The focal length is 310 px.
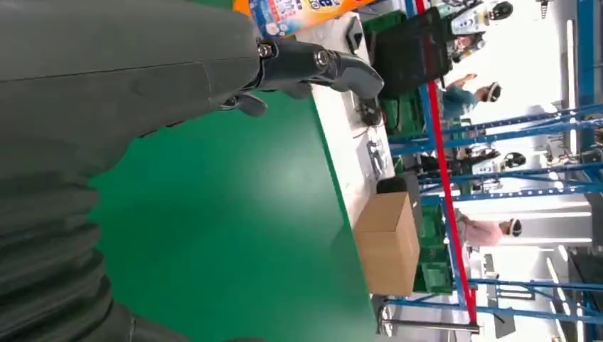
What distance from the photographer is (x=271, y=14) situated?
438 millimetres

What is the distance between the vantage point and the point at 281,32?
45.3 cm

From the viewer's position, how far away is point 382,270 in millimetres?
795

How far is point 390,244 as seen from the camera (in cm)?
75.9

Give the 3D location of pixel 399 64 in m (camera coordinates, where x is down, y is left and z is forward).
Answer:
(-0.613, -0.533, 1.718)

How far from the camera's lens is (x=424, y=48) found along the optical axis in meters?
1.721

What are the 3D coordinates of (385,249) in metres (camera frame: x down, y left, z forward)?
(0.193, -0.202, 0.769)

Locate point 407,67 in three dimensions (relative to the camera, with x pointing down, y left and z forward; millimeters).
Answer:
(-602, -578, 1731)

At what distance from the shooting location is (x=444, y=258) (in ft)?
8.197

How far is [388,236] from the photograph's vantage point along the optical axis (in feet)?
2.481

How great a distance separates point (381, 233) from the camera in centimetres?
76.0

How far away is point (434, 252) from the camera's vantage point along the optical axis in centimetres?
252.3
